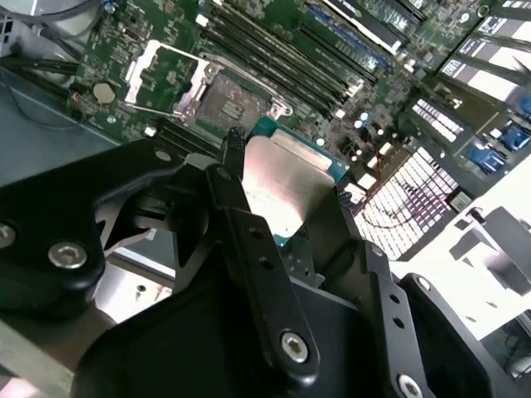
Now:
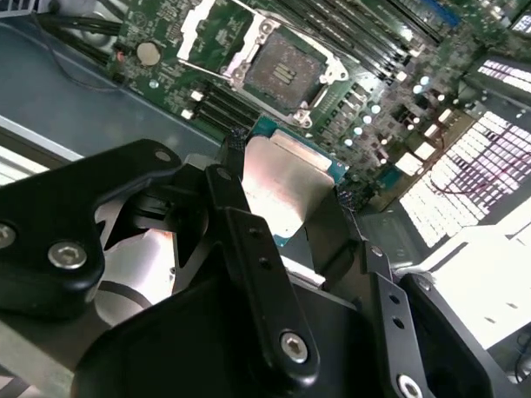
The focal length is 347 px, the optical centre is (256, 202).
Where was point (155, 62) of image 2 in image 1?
[110, 100]
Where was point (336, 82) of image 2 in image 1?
[282, 117]
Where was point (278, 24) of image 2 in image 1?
[222, 67]
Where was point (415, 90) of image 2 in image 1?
[356, 125]
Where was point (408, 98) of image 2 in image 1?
[352, 131]
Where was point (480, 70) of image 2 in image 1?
[414, 108]
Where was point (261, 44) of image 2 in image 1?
[208, 84]
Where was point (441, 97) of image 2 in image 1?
[381, 132]
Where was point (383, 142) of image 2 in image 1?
hidden
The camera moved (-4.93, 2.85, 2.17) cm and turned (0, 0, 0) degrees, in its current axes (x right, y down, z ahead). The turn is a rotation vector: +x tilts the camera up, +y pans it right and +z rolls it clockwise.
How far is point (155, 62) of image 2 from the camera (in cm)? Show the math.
Same point in image 1: (110, 100)
Lens distortion: small
Without the rotation = (110, 100) rotated by (0, 0, 0) degrees = (110, 100)
Shift in x = 110 - 155 = -45 px
Pixels from centre = 110 - 256 = -146 px
Depth = (focal length × move right - pixels from centre × move ahead) / shift = (347 × (-4.93) - (-146) × 2.17) / (-45) = (-1710.71 - (-316.82)) / (-45) = -1393.89 / (-45) = 31.0 cm
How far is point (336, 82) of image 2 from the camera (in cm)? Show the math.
Same point in image 1: (282, 117)
Lens distortion: small
Without the rotation = (282, 117) rotated by (0, 0, 0) degrees = (282, 117)
Shift in x = 282 - 336 = -54 px
Pixels from centre = 282 - 256 = 26 px
Depth = (focal length × move right - pixels from centre × move ahead) / shift = (347 × (-4.93) - 26 × 2.17) / (-54) = (-1710.71 - 56.42) / (-54) = -1767.13 / (-54) = 32.7 cm
